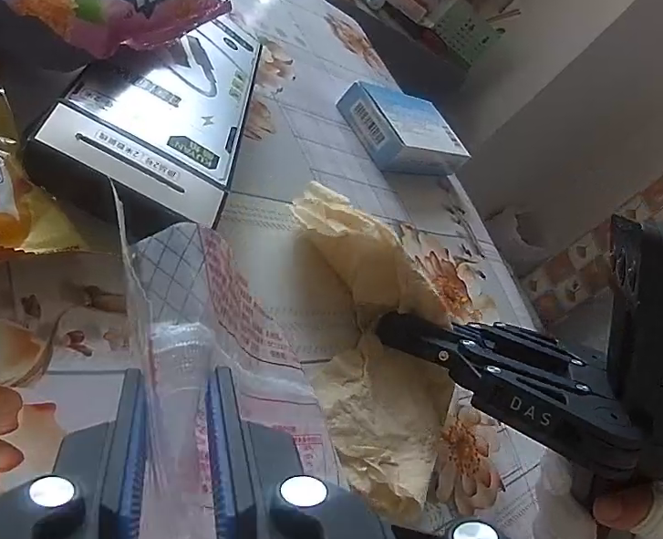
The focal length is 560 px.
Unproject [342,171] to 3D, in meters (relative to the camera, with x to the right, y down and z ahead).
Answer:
(0.009, -0.068, 0.392)

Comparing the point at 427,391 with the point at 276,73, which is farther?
the point at 276,73

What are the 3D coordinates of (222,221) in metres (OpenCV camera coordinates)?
(-0.053, -0.024, 0.270)

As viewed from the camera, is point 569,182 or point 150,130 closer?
point 150,130

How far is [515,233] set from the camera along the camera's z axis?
5.788ft

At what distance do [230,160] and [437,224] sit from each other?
0.830ft

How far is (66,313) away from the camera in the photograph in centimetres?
18.1

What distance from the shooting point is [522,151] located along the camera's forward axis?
5.308 feet

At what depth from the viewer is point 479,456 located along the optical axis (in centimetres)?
32.2

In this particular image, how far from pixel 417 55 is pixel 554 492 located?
3.897ft

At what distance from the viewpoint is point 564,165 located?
5.841ft

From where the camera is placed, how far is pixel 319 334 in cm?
27.6

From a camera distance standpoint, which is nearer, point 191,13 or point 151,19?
point 151,19

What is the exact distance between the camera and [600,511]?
0.784 feet

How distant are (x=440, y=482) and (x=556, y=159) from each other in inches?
65.66

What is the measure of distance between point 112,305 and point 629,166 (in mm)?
1980

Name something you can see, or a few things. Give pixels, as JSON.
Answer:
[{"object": "clear bag", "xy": [204, 308]}]

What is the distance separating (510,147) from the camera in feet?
5.163
